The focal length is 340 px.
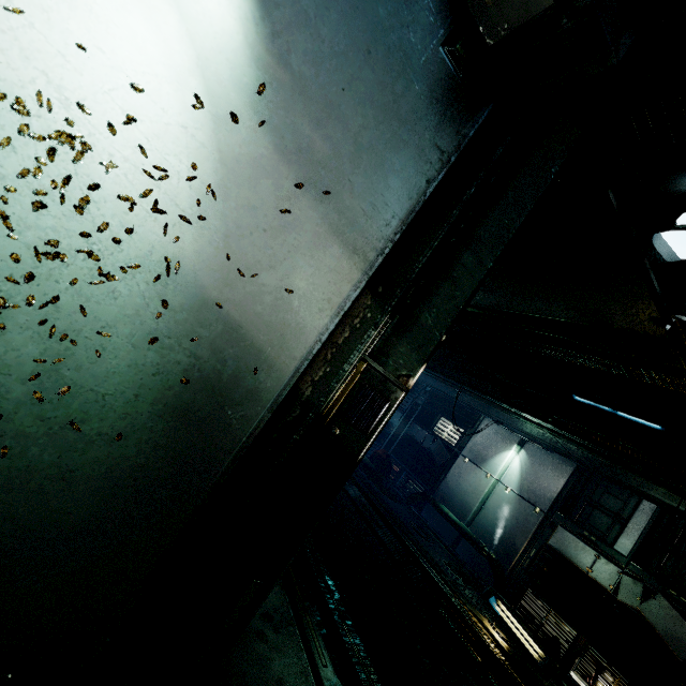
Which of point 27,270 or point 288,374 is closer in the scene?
point 27,270

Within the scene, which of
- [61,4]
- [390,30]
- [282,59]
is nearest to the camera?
[61,4]

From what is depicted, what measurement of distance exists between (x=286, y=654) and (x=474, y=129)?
15.0ft

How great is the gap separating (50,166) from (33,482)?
875mm

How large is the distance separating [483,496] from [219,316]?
1252 cm

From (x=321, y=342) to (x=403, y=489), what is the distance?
14.2 metres

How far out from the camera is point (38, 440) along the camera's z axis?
0.98 metres

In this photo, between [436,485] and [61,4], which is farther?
[436,485]

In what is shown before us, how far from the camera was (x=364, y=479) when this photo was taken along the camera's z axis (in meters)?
11.9

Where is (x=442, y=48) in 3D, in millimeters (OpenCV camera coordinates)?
(355, -1052, 1227)

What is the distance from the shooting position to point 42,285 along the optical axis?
2.97 feet

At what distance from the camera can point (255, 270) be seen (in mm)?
1126

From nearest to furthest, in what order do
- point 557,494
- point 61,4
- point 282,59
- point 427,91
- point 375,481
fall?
point 61,4 < point 282,59 < point 427,91 < point 557,494 < point 375,481

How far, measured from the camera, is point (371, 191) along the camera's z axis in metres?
1.23

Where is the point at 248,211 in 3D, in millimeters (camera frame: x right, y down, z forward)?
(-298, -412, 1076)

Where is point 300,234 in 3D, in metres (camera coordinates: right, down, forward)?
(-0.14, -0.37, 1.16)

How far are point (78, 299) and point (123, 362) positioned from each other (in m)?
0.21

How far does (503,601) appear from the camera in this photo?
8156 millimetres

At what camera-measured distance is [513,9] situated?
1.13m

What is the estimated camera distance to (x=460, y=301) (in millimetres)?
1528

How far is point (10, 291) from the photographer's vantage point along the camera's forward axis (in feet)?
2.89

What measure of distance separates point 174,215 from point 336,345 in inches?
26.7

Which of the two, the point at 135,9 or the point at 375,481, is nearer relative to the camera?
the point at 135,9
